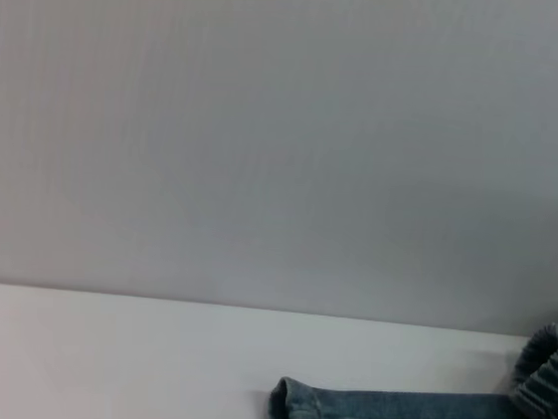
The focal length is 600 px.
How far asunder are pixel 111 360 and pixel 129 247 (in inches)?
2.42

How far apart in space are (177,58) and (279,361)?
166 millimetres

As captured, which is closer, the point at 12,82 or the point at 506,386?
the point at 12,82

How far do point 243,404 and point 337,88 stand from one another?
0.160 metres

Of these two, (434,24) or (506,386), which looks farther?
(506,386)

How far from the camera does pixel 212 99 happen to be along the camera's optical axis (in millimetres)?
288

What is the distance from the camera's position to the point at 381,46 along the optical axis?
0.944 ft

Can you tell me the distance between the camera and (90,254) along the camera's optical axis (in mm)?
324

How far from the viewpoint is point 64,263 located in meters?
0.324

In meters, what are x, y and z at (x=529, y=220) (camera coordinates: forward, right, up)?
(0.360, 0.146, -0.006)

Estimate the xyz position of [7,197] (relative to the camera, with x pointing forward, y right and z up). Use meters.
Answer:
(0.299, -0.134, 0.006)

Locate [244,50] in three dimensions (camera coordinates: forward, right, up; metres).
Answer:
(0.278, -0.016, 0.073)

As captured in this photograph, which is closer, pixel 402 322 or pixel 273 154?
pixel 273 154

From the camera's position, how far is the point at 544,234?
368 millimetres

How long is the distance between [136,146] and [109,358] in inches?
4.10

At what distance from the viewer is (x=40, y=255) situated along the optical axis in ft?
1.050

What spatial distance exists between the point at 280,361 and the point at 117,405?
91 millimetres

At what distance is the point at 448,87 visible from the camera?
305 mm

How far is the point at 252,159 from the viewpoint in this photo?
30.9cm

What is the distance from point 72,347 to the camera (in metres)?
0.295

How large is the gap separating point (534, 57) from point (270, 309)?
199 millimetres
